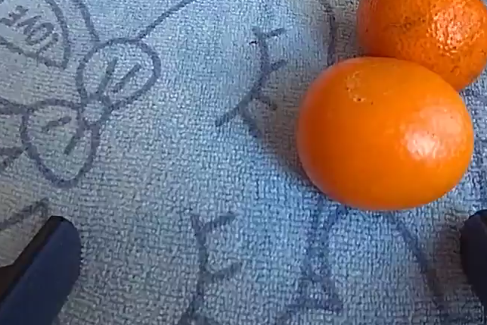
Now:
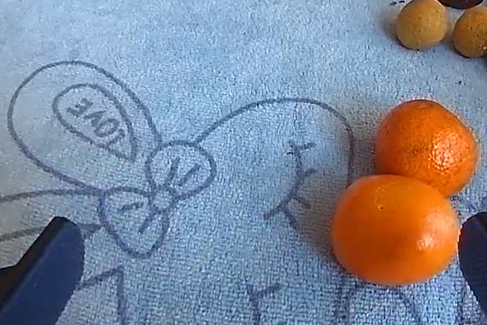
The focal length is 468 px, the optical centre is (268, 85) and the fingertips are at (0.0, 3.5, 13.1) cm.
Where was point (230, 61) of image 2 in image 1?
out of view
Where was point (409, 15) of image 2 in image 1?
out of view
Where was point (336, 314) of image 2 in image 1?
[311, 252]
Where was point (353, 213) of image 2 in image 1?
[328, 109]
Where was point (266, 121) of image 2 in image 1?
[225, 7]
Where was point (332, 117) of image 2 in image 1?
out of view
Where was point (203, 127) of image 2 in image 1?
[149, 20]
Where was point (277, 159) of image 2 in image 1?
[237, 51]
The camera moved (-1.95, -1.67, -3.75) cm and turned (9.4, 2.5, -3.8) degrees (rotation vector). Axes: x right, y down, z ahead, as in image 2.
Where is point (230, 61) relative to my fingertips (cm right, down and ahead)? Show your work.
Match in image 1: out of view, so can't triangulate
Depth ≈ 21.7 cm
Right of the camera = (x - centre x) · depth / focal length = (230 - 268) · 21.7 / 468 = -1.8 cm
Down from the camera = (y - centre y) · depth / focal length = (61 - 85) · 21.7 / 468 = -1.1 cm
Offset = (right, down, depth) - fingertips = (-1.8, -1.1, 21.7) - (0.0, 3.5, 13.1) = (-1.8, -4.6, 8.6) cm
Is that point where the fingertips would close? no
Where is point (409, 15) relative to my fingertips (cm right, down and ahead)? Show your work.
Match in image 1: out of view, so can't triangulate
Depth ≈ 22.4 cm
Right of the camera ≈ 7.0 cm
Down from the camera ≈ -3.5 cm
Offset = (right, down, depth) - fingertips = (7.0, -3.5, 22.4) - (0.0, 3.5, 13.1) = (7.0, -7.0, 9.3) cm
Is that point where the fingertips would close? no
